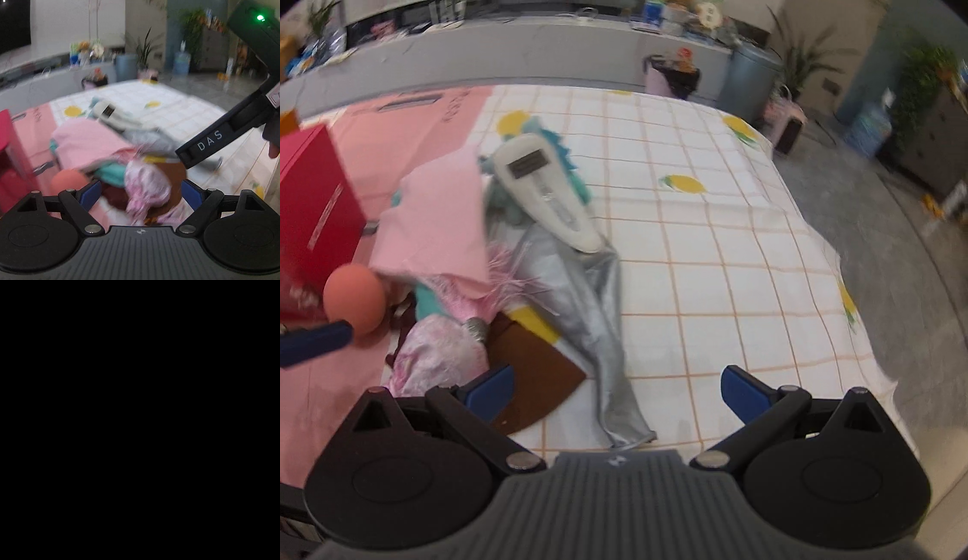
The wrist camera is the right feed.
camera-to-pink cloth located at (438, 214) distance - 8 inches
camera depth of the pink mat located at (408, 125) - 13 inches
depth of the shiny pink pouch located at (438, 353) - 6 inches
